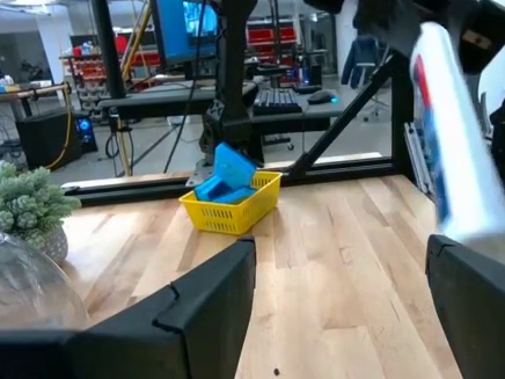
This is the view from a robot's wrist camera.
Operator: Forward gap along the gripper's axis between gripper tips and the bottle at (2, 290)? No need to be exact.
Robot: 45 millimetres
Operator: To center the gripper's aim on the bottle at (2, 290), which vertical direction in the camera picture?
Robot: Down
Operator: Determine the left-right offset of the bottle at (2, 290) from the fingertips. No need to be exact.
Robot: Left by 150 millimetres
